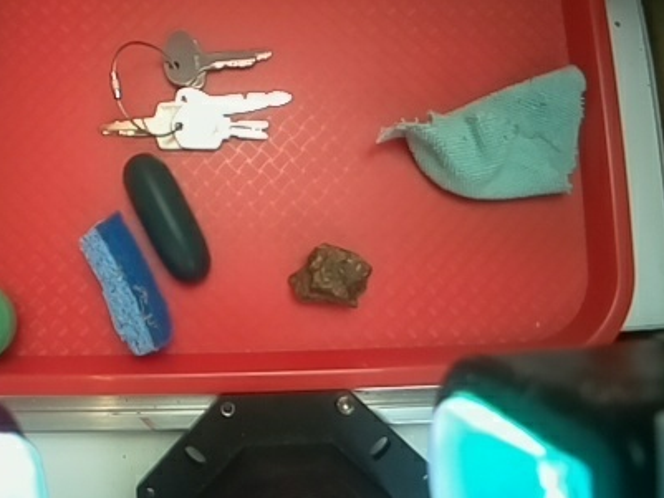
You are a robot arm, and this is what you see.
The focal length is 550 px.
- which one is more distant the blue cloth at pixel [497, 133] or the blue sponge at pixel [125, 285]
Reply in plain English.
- When the blue cloth at pixel [497, 133] and the blue sponge at pixel [125, 285] are compared by camera distance, the farther is the blue cloth.
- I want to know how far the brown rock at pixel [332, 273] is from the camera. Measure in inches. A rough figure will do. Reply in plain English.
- Relative to the camera, the brown rock at pixel [332, 273] sits at a depth of 12 inches.
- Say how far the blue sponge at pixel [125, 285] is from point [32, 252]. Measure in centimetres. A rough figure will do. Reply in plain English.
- The Euclidean distance from the blue sponge at pixel [125, 285] to point [32, 252] measures 6 centimetres.
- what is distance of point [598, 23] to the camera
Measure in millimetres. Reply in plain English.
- From the lens, point [598, 23] is about 333 millimetres away.
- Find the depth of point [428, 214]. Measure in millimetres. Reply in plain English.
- Seen from the camera, point [428, 214] lies at a depth of 325 millimetres.
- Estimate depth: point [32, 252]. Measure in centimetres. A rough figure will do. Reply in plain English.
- Along the camera's viewing axis, point [32, 252] is 28 centimetres out.
